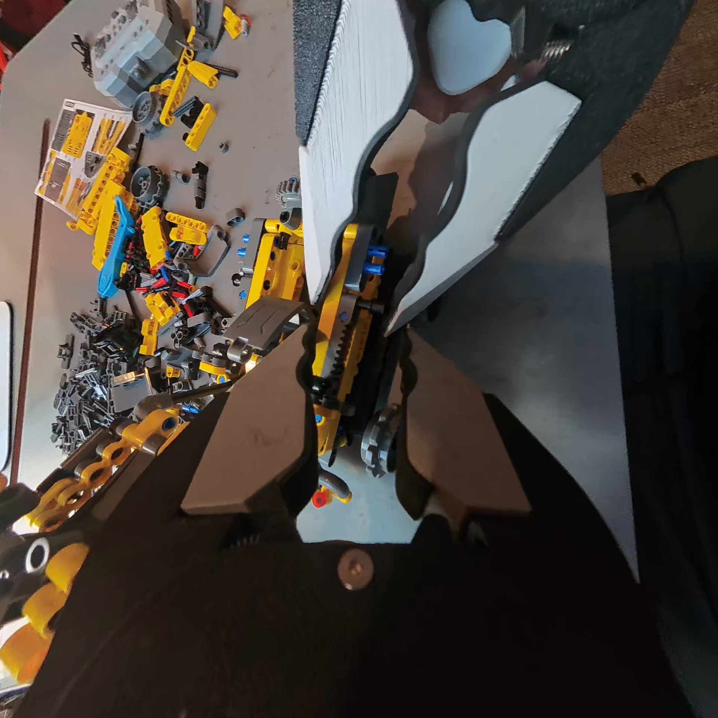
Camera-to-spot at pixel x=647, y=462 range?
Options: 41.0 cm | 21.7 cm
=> 21.7 cm
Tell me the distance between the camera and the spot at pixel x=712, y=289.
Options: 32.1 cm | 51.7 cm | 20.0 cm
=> 20.0 cm
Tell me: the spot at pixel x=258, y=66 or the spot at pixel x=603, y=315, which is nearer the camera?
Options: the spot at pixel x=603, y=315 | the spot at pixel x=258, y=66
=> the spot at pixel x=603, y=315
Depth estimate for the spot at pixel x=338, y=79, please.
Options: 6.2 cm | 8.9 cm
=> 8.9 cm
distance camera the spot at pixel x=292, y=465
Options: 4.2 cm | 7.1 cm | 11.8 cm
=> 7.1 cm
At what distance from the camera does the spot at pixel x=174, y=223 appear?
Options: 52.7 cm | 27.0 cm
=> 27.0 cm
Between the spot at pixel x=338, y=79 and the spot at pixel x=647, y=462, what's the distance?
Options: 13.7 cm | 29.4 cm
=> 29.4 cm
